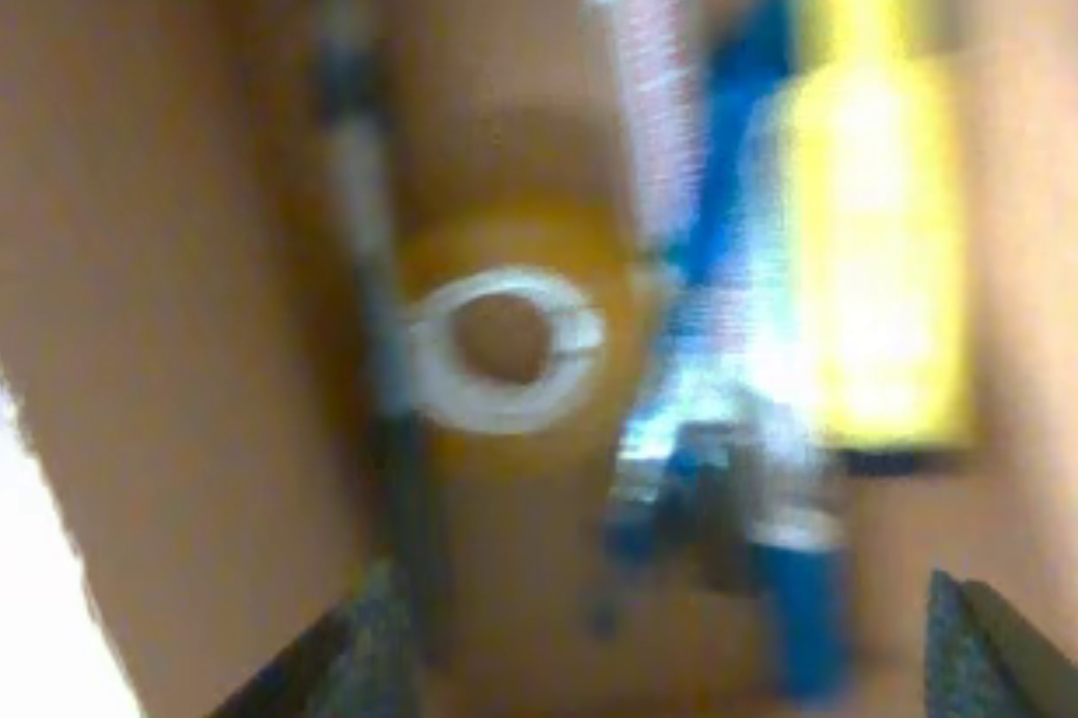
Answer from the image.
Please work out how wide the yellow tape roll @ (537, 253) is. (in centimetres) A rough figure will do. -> ~5 cm
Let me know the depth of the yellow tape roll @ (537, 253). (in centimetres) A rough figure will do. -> ~22 cm
